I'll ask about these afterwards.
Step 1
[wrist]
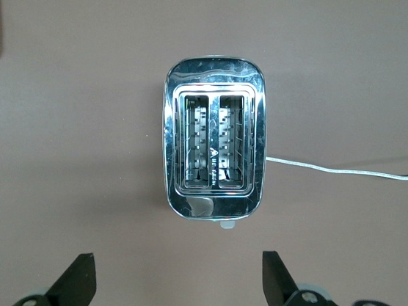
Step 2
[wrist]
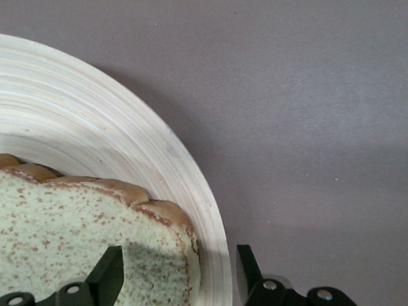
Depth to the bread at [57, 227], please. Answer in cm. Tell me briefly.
I'd estimate 15.7 cm.
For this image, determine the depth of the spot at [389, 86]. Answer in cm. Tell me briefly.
19.7 cm from the camera.
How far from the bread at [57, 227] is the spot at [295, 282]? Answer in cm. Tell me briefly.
Approximately 16.6 cm.
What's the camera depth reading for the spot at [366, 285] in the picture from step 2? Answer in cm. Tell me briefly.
It's about 20.8 cm away.
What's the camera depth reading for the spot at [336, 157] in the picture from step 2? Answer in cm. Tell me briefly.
20.0 cm from the camera.
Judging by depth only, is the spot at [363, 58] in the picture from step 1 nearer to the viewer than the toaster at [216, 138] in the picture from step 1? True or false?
false
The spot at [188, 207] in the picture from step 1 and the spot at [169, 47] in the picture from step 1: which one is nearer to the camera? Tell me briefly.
The spot at [188, 207] in the picture from step 1 is in front.
